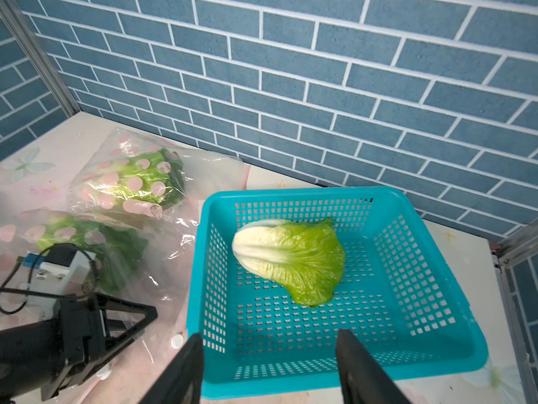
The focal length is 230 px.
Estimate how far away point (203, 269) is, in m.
0.308
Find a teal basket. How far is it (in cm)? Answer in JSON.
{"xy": [394, 280], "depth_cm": 39.8}
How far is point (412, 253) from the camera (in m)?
0.368
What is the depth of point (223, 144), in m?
0.601
